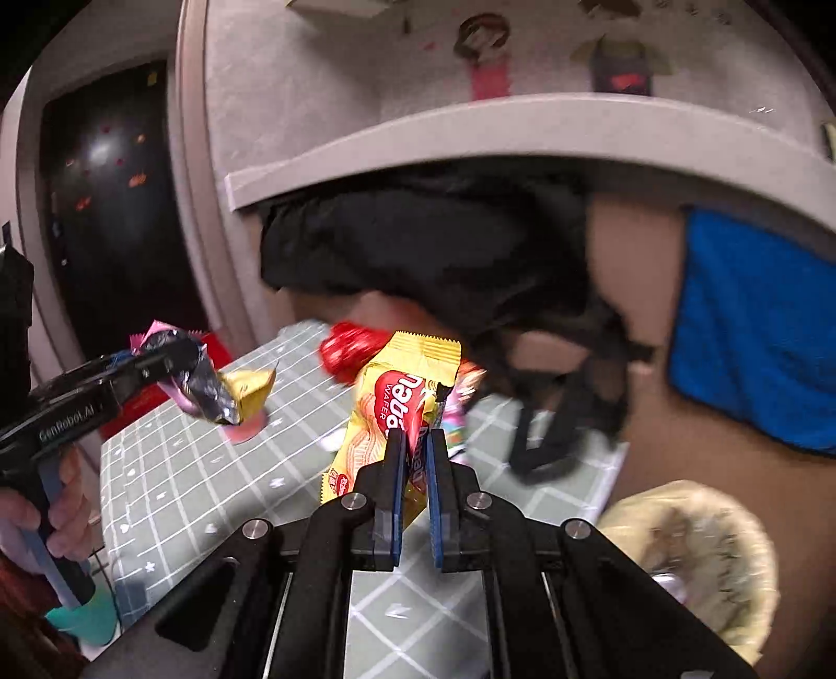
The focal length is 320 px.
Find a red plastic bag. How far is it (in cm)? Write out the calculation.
Location: (352, 345)
Edges: (327, 372), (366, 327)
Span in the image = √((366 - 327)² + (372 - 327)²) = 60 px
Real span ≈ 8.3 cm
Distance from the camera = focal length · real span / span in the image = 320 · 8.3 / 60 = 44.3 cm
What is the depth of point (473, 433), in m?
0.346
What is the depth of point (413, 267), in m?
0.342
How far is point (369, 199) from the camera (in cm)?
38.5
